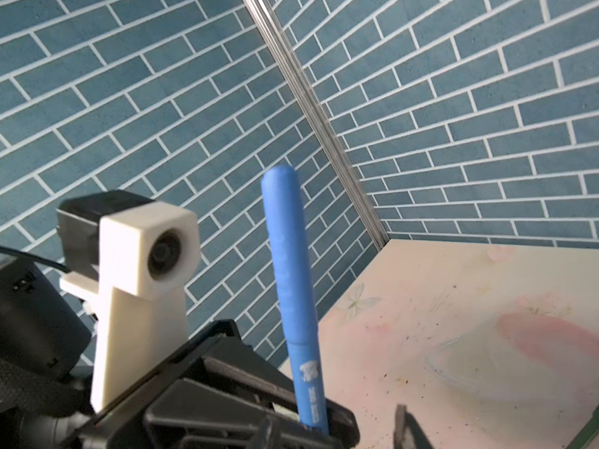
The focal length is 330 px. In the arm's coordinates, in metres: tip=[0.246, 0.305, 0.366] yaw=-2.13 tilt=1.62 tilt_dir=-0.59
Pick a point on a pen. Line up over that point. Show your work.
Pen: pixel (292, 289)
Going straight down, the gripper lands: below the image
Gap right in the image ≈ 0.004 m
Gap up in the image ≈ 0.026 m
Image right, in the arm's axes = (cos(yaw), sin(yaw)) = (cos(-2.13), sin(-2.13)) = (-0.531, -0.848)
Image up, in the arm's axes = (-sin(yaw), cos(yaw)) = (0.848, -0.531)
Move = gap right · image right + gap up · image up = 0.004 · (-0.531, -0.848) + 0.026 · (0.848, -0.531) = (0.020, -0.017) m
Goal = tip + move = (0.246, 0.305) + (0.020, -0.017) = (0.266, 0.288) m
Length of the move = √(0.020² + (-0.017)²) = 0.026 m
Lined up already (within 0.02 m)? 0.026 ≥ 0.02, so no
